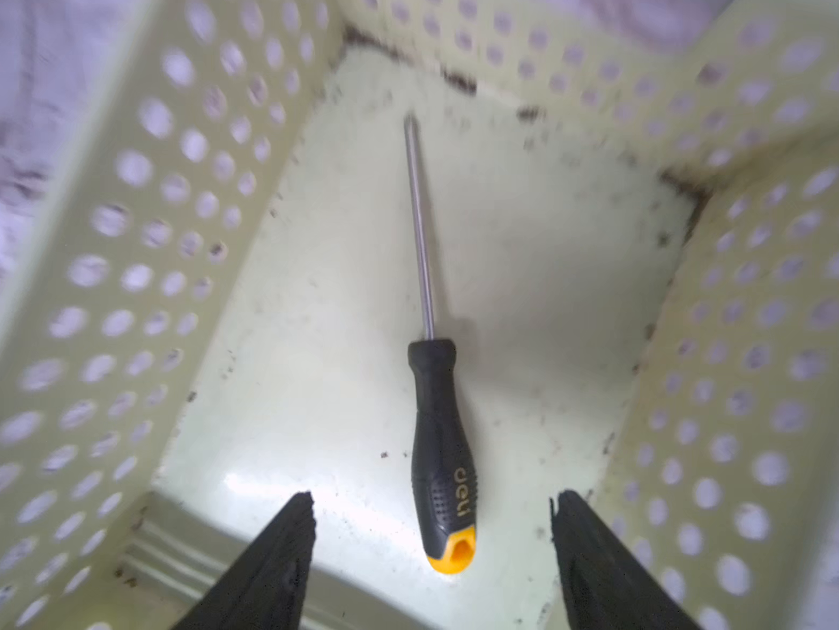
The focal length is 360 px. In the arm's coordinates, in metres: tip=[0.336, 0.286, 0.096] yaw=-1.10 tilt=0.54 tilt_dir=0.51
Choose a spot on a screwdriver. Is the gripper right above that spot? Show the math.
Screwdriver: pixel (437, 431)
Going straight down, the gripper lands at: (433, 449)
Gap right in the image ≈ 0.001 m
Gap up in the image ≈ 0.006 m
Image right, in the arm's axes = (cos(yaw), sin(yaw)) = (cos(-1.10), sin(-1.10)) = (0.454, -0.891)
Image up, in the arm's axes = (-sin(yaw), cos(yaw)) = (0.891, 0.454)
Move = gap right × image right + gap up × image up = 0.001 × (0.454, -0.891) + 0.006 × (0.891, 0.454) = (0.006, 0.002) m
Goal = tip + move = (0.336, 0.286) + (0.006, 0.002) = (0.342, 0.288) m
Distance to move = √(0.006² + 0.002²) = 0.006 m
Lined up (within 0.02 m)? 0.006 < 0.02, so yes
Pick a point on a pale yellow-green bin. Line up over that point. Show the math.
Pale yellow-green bin: pixel (150, 253)
Going straight down, the gripper lands at: (433, 449)
Gap right in the image ≈ -0.092 m
Gap up in the image ≈ 0.068 m
Image right, in the arm's axes = (cos(yaw), sin(yaw)) = (cos(-1.10), sin(-1.10)) = (0.454, -0.891)
Image up, in the arm's axes = (-sin(yaw), cos(yaw)) = (0.891, 0.454)
Move = gap right × image right + gap up × image up = -0.092 × (0.454, -0.891) + 0.068 × (0.891, 0.454) = (0.019, 0.113) m
Goal = tip + move = (0.336, 0.286) + (0.019, 0.113) = (0.355, 0.399) m
Distance to move = √(0.019² + 0.113²) = 0.115 m
Lined up to begin with (within 0.02 m)? 0.115 ≥ 0.02, so no
